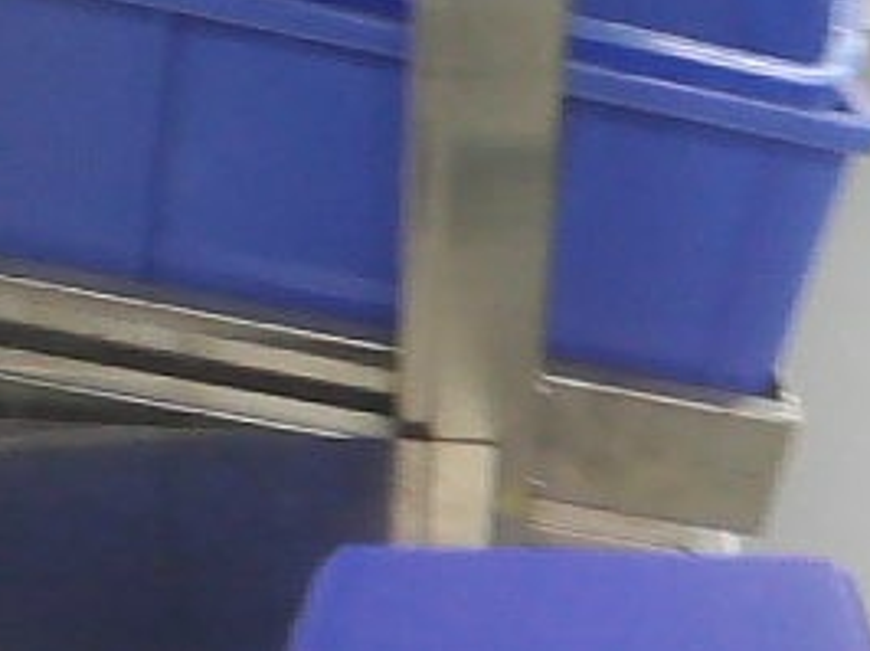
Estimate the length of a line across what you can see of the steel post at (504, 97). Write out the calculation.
Real size ≈ 6.3 cm
Edge pixels: (409, 93), (559, 100)
Apparent size = √((559 − 409)² + (100 − 93)²) = 150 px
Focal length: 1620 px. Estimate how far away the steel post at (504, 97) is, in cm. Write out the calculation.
Distance from the camera = focal length × real size / apparent size = 1620 × 6.3 / 150 = 68.0 cm
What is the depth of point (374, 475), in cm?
68.9
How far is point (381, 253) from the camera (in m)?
0.76
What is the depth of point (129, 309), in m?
0.74
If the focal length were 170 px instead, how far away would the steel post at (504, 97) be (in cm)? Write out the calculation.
Distance from the camera = focal length × real size / apparent size = 170 × 6.3 / 150 = 7.1 cm
